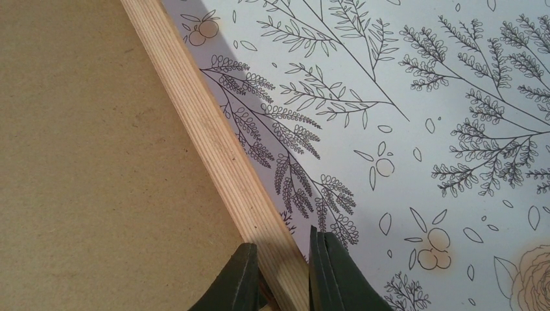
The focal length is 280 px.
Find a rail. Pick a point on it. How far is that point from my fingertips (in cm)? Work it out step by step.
Where the fingertips would meet: pixel (281, 256), depth ≈ 9.5 cm
Rail: pixel (214, 142), depth ≈ 10.3 cm
Ahead = object depth - fingertip depth = 10.3 - 9.5 = 0.8 cm
Right of the fingertips ≈ -2.5 cm
Down from the fingertips ≈ -4.0 cm
Straight-line distance = √(ahead² + right² + down²) = √(0.8² + (-2.5)² + (-4.0)²) = 4.8 cm
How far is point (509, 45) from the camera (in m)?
0.135
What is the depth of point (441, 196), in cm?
11.9
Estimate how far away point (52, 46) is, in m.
0.121
